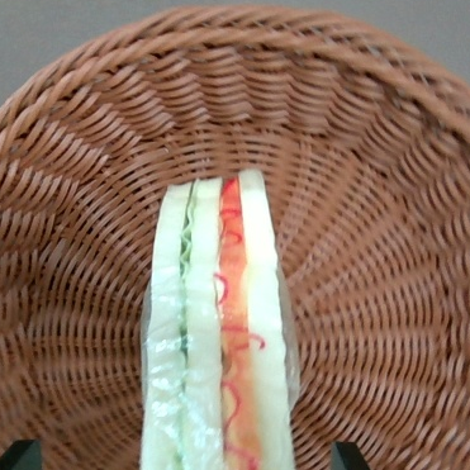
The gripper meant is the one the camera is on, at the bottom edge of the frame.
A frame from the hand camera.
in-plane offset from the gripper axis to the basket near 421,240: right: 0.11 meters, up: 0.06 meters
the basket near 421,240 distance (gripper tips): 0.16 meters
